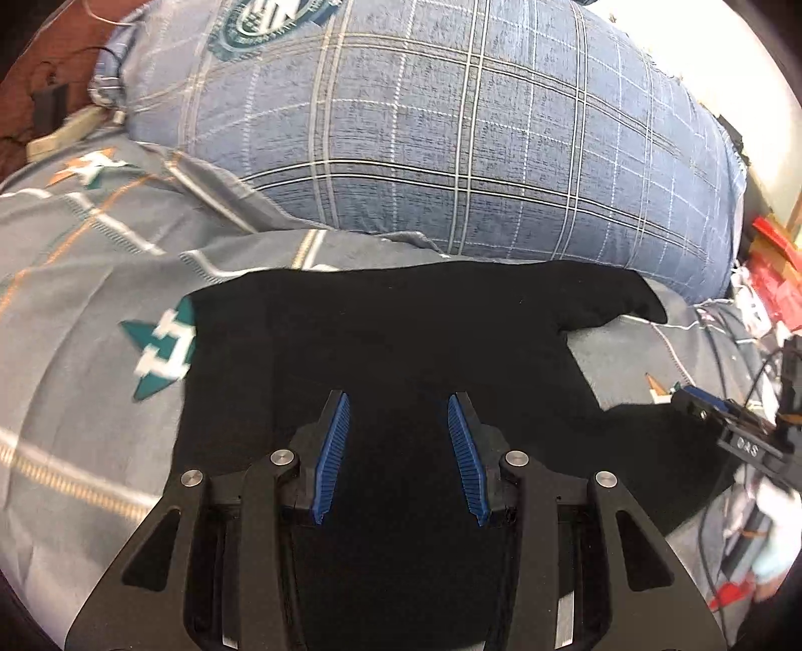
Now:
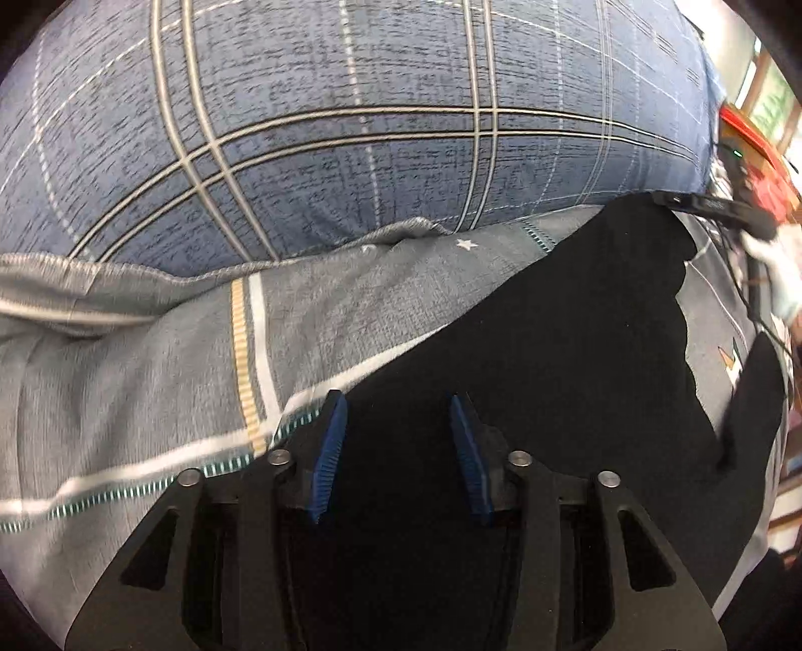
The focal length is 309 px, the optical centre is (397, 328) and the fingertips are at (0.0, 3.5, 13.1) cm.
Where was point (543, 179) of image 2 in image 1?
[511, 230]
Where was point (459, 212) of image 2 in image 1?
[447, 237]
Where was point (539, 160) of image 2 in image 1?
[505, 214]
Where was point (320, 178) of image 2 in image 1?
[368, 192]
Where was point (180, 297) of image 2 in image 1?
[283, 226]
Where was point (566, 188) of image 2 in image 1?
[536, 242]
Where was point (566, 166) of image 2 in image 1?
[531, 224]
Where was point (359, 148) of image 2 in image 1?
[388, 183]
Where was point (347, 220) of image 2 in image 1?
[377, 219]
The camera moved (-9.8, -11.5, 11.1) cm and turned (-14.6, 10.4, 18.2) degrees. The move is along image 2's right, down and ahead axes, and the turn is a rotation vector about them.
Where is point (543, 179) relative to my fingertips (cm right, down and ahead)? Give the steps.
In image 1: (511, 230)
Lens distortion: too large to triangulate
Estimated depth ≈ 20.9 cm
Right of the camera ≈ 11.8 cm
Down from the camera ≈ -12.0 cm
From the fingertips = (right, down, depth) − fingertips = (11.8, -12.0, 20.9) − (0.0, 3.5, 13.1) = (11.8, -15.5, 7.8) cm
Would closing now pinch that exact spot? no
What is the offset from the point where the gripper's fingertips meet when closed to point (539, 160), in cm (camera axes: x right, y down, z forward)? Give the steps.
In image 1: (505, 214)
Lens distortion: too large to triangulate
Estimated depth ≈ 19.1 cm
Right of the camera ≈ 10.8 cm
Down from the camera ≈ -12.7 cm
From the fingertips = (right, down, depth) − fingertips = (10.8, -12.7, 19.1) − (0.0, 3.5, 13.1) = (10.8, -16.2, 6.0) cm
Would closing now pinch that exact spot? no
